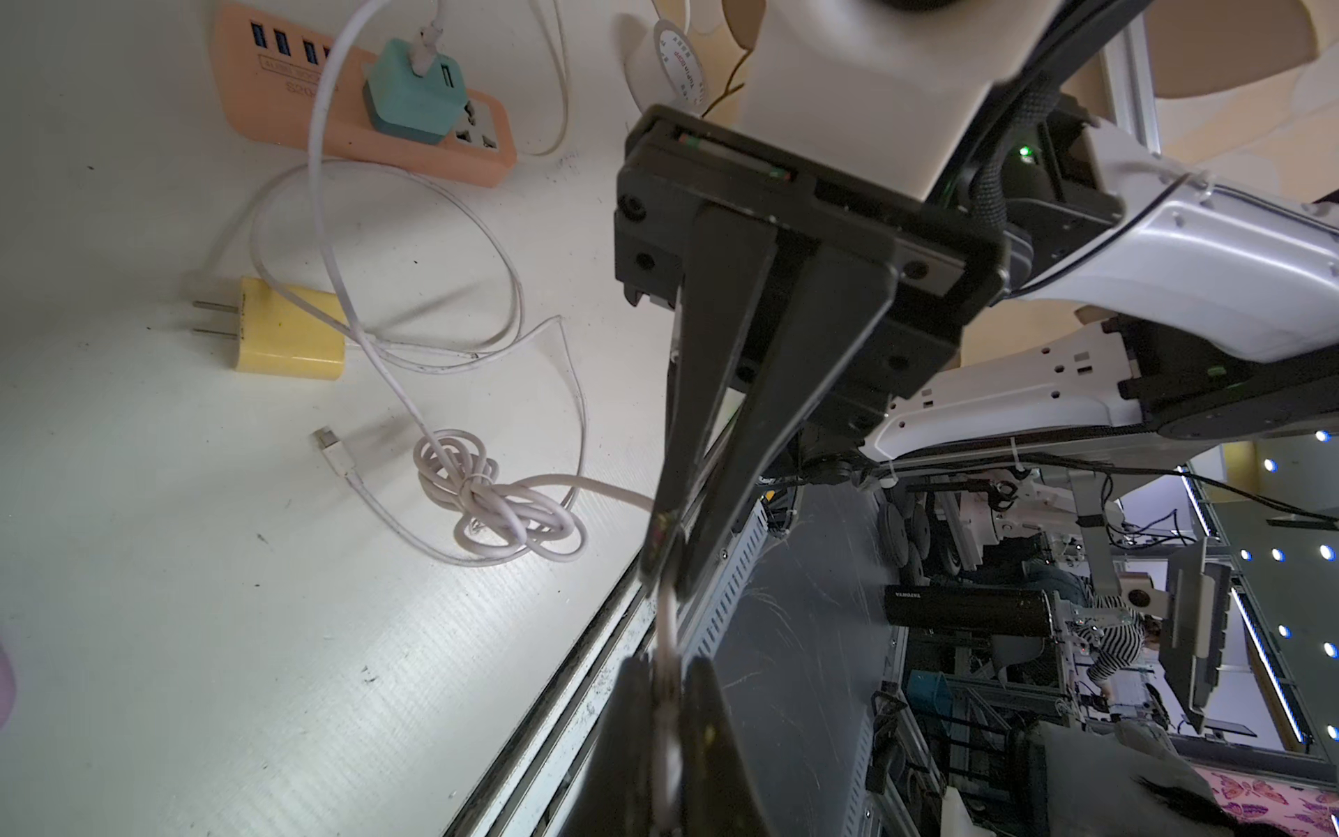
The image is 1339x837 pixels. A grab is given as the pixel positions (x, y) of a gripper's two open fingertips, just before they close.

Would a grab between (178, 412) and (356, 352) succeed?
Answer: No

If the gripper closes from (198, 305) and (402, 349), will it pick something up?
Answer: Yes

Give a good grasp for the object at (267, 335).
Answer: [[197, 357], [374, 312]]

